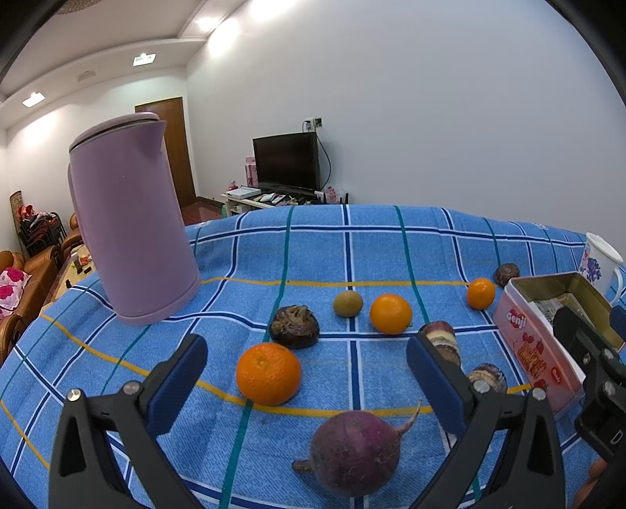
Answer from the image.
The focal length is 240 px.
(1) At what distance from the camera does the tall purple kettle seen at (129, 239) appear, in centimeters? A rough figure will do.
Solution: 20 cm
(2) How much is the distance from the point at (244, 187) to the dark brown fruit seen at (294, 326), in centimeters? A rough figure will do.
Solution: 232 cm
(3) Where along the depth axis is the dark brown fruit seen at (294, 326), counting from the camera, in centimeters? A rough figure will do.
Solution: 20 cm
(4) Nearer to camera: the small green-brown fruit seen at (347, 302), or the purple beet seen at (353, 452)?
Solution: the purple beet
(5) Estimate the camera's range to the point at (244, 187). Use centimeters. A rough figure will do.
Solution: 226 cm
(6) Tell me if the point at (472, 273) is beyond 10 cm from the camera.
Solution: yep
